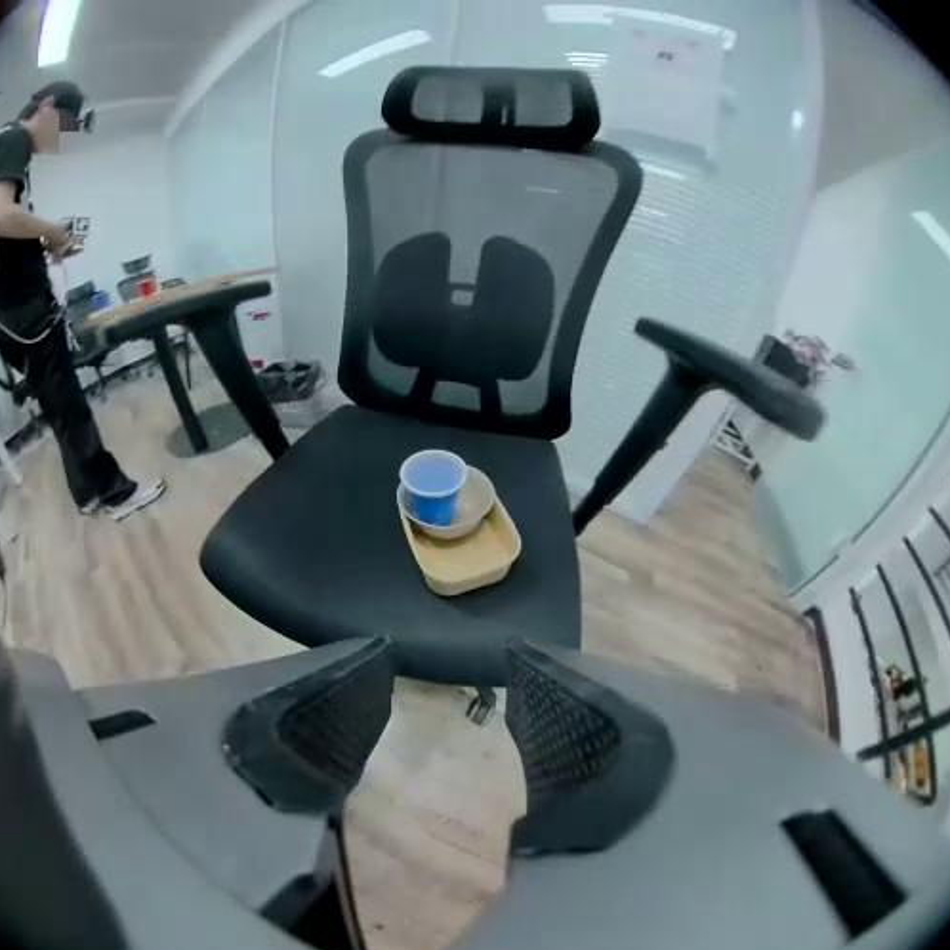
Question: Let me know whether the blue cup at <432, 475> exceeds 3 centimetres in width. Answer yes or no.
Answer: yes

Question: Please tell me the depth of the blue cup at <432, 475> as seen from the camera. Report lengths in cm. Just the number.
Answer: 32.2

